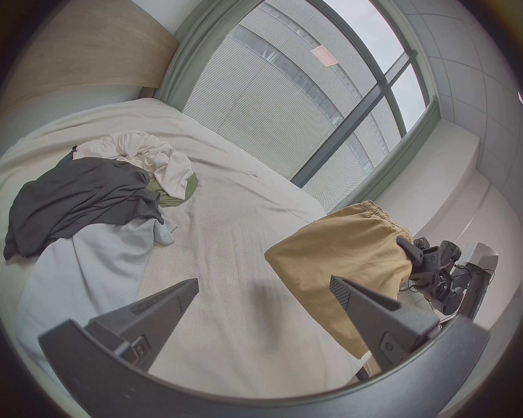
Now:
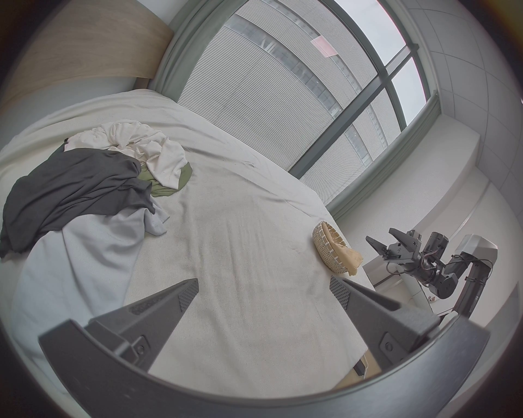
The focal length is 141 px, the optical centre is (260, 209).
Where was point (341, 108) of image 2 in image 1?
[342, 116]
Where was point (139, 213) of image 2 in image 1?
[148, 223]
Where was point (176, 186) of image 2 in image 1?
[182, 197]
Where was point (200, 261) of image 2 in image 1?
[206, 270]
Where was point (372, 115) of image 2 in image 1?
[373, 123]
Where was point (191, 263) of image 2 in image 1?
[198, 272]
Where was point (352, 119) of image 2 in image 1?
[353, 128]
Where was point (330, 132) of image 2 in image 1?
[331, 141]
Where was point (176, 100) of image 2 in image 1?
[181, 110]
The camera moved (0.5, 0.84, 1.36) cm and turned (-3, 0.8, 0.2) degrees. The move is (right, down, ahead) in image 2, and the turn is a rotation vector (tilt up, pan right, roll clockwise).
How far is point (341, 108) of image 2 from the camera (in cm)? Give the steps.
In image 1: (342, 116)
Lens distortion: too large to triangulate
Estimated depth: about 114.0 cm
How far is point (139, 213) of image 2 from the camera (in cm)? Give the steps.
In image 1: (148, 223)
Lens distortion: too large to triangulate
Estimated depth: about 18.6 cm
